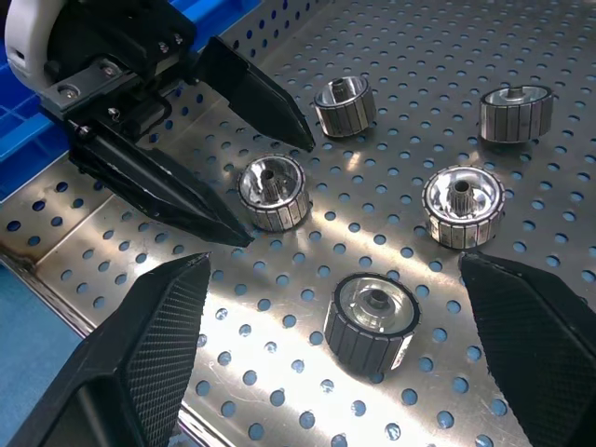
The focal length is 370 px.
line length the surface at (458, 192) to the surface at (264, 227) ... 10.6 centimeters
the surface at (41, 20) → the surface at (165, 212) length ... 8.8 centimeters
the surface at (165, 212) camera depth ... 15.3 centimeters
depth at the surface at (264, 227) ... 21.7 centimeters
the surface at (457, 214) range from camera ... 18.6 centimeters
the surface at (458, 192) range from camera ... 18.4 centimeters
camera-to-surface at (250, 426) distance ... 16.1 centimeters
